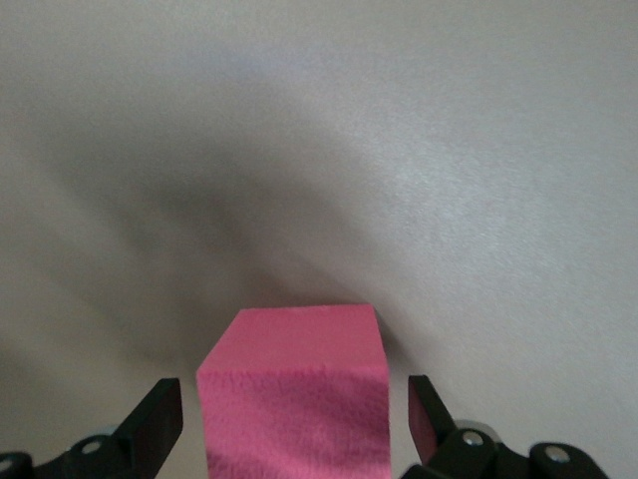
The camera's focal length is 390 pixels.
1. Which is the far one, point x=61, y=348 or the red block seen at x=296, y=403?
point x=61, y=348
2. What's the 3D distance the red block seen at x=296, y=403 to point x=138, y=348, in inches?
4.0 in
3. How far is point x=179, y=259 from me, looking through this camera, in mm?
170 mm
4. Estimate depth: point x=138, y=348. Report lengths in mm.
178 mm
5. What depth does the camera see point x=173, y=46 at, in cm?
15.7 cm
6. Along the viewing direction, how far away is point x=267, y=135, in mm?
160 mm
